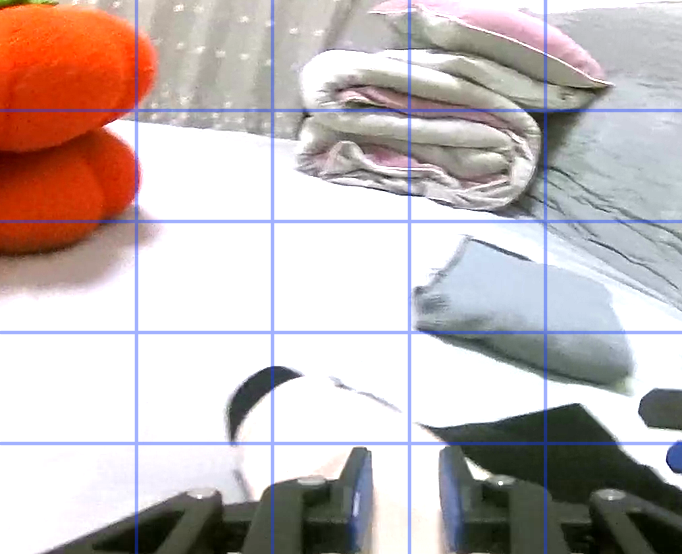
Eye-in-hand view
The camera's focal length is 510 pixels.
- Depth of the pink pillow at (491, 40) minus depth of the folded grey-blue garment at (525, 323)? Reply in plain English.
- Around 522 millimeters deeper.
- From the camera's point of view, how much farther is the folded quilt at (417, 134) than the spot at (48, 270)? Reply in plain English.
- Just about 598 millimeters.
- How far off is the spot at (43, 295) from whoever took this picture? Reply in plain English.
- I'd estimate 345 millimeters.
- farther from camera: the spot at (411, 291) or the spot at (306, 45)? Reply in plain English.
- The spot at (306, 45) is deeper.
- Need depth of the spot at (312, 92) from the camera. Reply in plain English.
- 952 millimeters, roughly.
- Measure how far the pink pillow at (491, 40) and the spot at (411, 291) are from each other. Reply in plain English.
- Straight line: 695 millimeters.
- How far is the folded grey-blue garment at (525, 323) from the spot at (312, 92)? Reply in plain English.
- Estimated: 712 millimeters.
